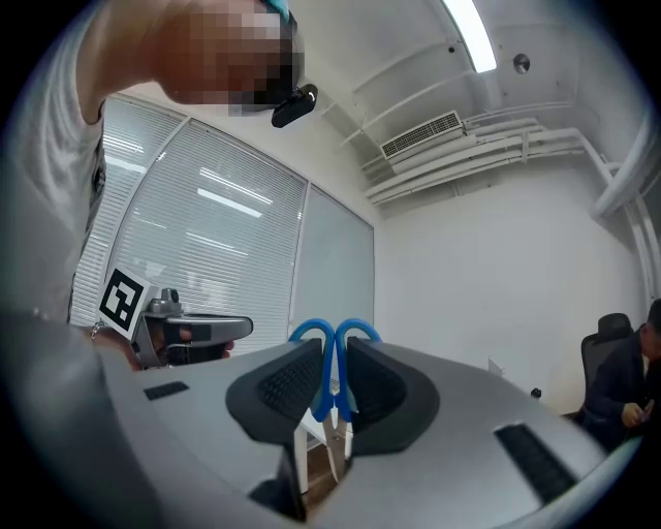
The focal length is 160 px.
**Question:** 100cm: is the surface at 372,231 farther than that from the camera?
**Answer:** Yes.

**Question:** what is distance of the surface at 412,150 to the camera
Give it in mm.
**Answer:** About 1332mm.

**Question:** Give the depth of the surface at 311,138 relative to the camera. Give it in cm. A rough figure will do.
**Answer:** About 144cm.

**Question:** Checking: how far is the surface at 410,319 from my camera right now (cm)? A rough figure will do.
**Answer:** About 158cm.

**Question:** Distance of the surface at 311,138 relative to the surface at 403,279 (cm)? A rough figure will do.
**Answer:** About 193cm.

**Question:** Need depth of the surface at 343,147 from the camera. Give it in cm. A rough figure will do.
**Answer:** About 185cm.

